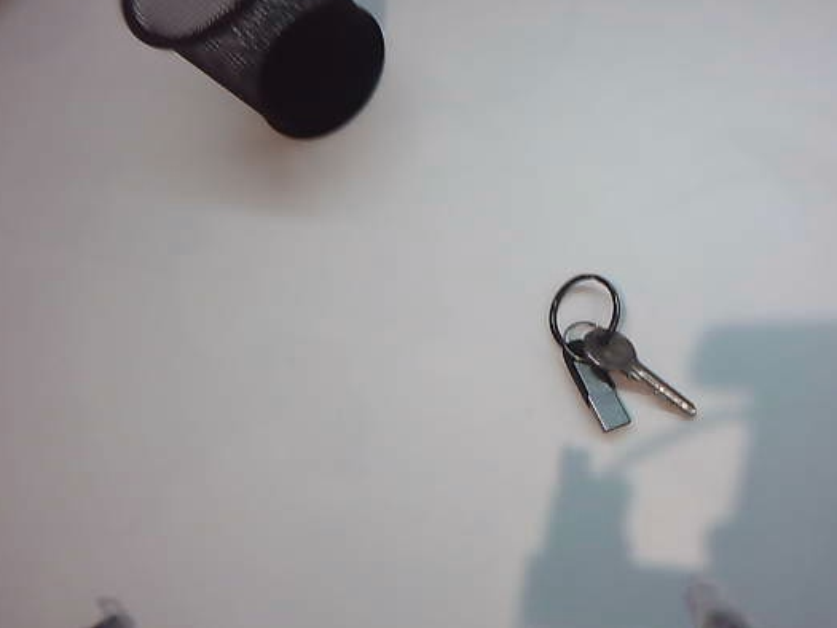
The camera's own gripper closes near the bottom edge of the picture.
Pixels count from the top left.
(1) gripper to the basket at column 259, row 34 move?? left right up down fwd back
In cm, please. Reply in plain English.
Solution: The gripper-frame move from the fingertips to the basket is 10.0 cm to the left, 2.8 cm up and 29.4 cm forward.
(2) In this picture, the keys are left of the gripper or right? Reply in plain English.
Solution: Relative to my fingers, the keys are on my right.
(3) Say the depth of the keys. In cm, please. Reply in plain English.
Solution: The z-distance from the camera to the keys is 30.8 cm.
